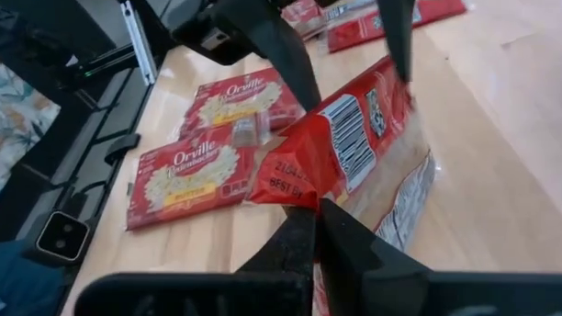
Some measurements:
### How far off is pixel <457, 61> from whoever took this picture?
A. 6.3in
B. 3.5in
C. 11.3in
C

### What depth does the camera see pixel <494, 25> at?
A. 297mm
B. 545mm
A

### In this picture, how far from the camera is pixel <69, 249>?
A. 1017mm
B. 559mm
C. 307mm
C

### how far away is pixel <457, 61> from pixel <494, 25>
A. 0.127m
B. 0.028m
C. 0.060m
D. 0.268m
C

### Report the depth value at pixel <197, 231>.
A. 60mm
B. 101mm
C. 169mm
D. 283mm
D

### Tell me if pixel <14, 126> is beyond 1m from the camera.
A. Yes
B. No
A

